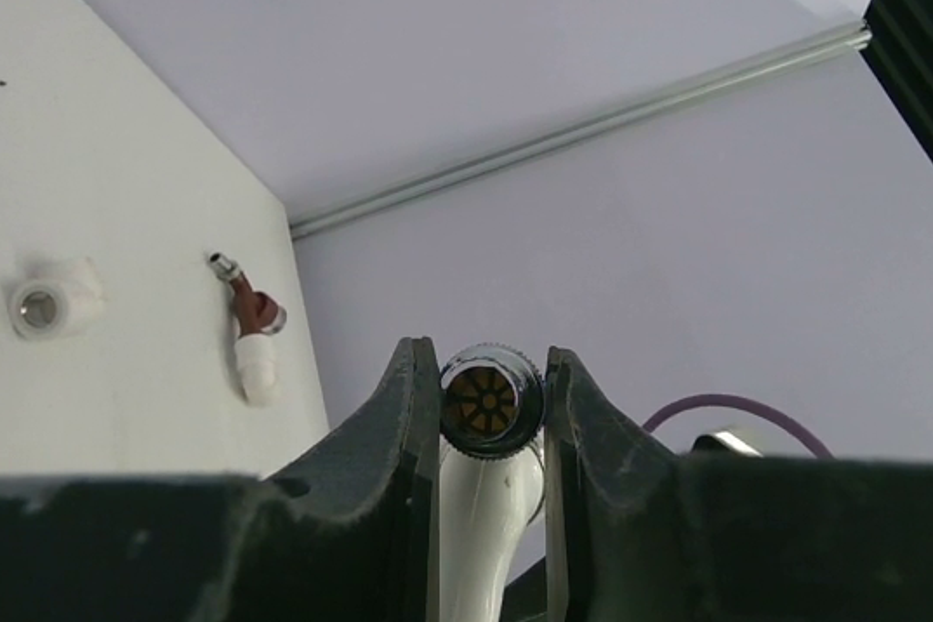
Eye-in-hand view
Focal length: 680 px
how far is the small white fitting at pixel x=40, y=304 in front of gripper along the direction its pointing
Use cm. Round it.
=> 17
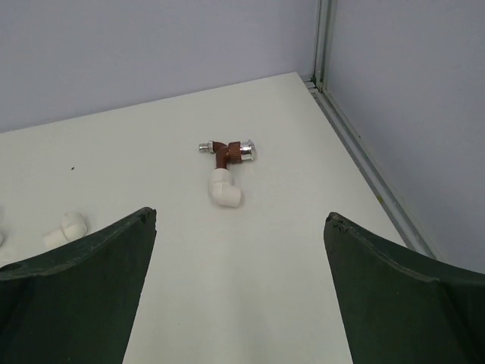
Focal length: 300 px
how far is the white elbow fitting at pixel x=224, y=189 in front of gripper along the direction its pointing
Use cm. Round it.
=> 20
